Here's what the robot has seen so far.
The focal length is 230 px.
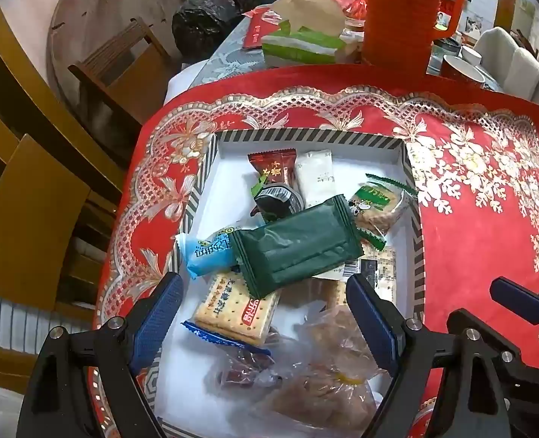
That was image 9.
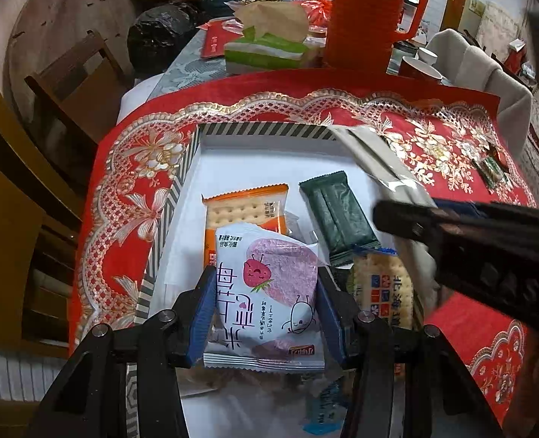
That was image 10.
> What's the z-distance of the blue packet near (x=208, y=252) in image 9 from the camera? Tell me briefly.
Around 17.3 cm.
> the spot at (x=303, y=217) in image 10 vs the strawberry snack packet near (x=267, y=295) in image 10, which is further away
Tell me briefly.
the spot at (x=303, y=217) in image 10
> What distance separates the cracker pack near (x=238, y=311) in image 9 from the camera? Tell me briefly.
Somewhere near 16.4 cm.
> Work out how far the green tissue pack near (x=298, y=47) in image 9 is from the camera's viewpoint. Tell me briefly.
Estimated at 31.2 cm.
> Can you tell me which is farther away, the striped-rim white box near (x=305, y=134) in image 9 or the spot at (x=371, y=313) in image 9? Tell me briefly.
That's the striped-rim white box near (x=305, y=134) in image 9.
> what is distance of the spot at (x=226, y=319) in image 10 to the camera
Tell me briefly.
The depth is 10.5 cm.
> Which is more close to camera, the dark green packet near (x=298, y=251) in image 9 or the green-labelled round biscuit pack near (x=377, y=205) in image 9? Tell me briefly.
It looks like the dark green packet is nearer.
